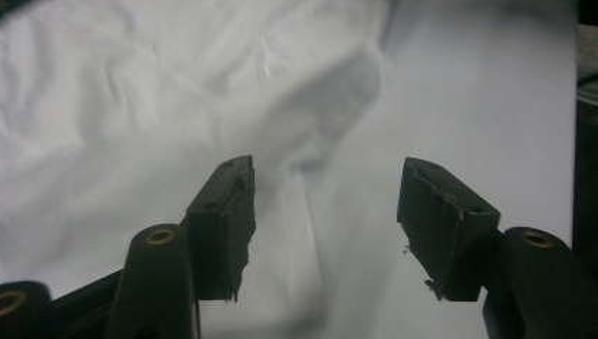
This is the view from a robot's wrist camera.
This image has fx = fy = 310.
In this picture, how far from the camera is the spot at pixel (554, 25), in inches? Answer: 10.3 inches
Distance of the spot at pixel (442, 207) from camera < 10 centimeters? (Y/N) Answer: Y
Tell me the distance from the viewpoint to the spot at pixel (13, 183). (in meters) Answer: 0.187 meters
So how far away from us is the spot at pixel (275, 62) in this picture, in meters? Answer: 0.239 meters
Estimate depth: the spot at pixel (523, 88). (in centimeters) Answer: 22.5 centimeters
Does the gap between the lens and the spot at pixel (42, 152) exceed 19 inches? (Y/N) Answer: N
